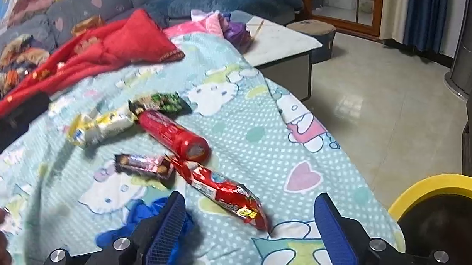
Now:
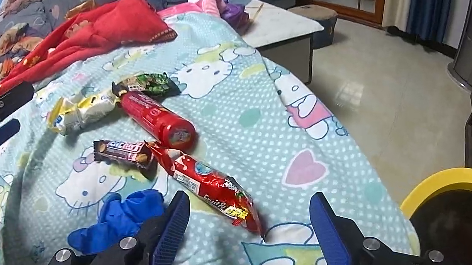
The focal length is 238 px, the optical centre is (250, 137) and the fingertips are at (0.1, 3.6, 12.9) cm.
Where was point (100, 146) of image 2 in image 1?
[122, 159]
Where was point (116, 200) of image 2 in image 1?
[143, 205]
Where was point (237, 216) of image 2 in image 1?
[248, 216]
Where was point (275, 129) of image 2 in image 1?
[277, 144]
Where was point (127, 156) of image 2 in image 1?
[148, 168]
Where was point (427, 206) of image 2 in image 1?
[417, 208]
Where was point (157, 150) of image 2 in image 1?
[177, 162]
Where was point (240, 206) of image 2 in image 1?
[250, 207]
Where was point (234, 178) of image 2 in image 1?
[244, 185]
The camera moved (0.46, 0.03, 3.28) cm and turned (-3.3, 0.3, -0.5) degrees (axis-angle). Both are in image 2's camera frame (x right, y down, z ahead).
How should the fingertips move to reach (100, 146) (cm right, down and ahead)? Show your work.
Match in image 1: (122, 159)
Lens distortion: too large to triangulate
Depth ≈ 19.3 cm
Right of the camera ≈ -14.2 cm
Down from the camera ≈ 0.8 cm
From the fingertips = (right, down, depth) − fingertips = (-14.2, 0.8, 19.3) − (0.1, 3.6, 12.9) = (-14.3, -2.8, 6.4) cm
Would the fingertips close on that exact spot? no
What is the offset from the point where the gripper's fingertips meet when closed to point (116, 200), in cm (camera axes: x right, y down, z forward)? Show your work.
Match in image 1: (143, 205)
Lens distortion: too large to triangulate
Depth ≈ 13.5 cm
Right of the camera ≈ -8.8 cm
Down from the camera ≈ 4.1 cm
From the fingertips = (right, down, depth) − fingertips = (-8.8, 4.1, 13.5) − (0.1, 3.6, 12.9) = (-8.9, 0.5, 0.6) cm
Would the fingertips close on that exact spot? no
